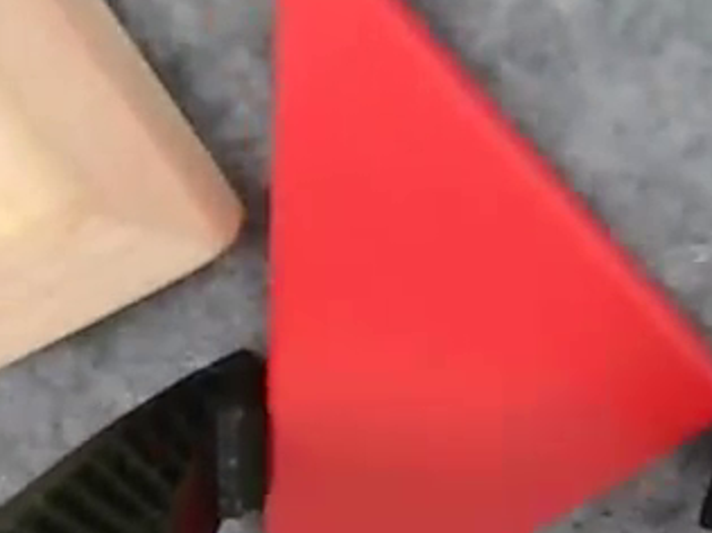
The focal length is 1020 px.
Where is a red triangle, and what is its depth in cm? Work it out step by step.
Location: (480, 364)
Opposite edges: (273, 284), (655, 291)
Size in pixels = sqrt((655 - 273)^2 + (291 - 284)^2) = 382 px
Real size ≈ 3.9 cm
Depth = focal length * real size / size in pixels = 1020 * 3.9 / 382 = 10.4 cm
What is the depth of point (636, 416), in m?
0.109
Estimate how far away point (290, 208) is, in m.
0.100
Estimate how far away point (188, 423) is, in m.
0.106
